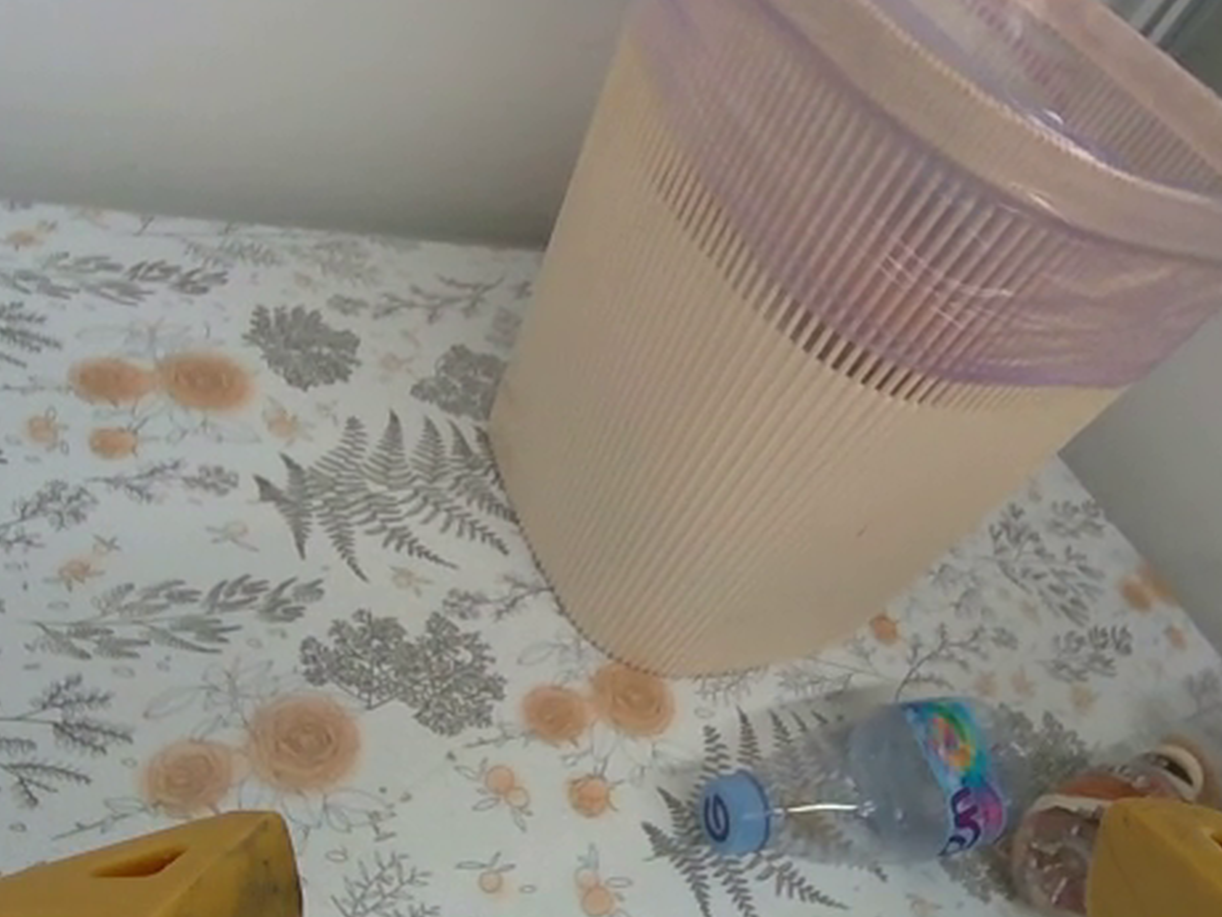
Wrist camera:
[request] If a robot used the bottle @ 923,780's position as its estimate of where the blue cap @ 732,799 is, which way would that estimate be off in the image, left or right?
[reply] Right.
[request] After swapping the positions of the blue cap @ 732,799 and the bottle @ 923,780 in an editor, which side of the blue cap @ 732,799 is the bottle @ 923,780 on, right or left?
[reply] Left.
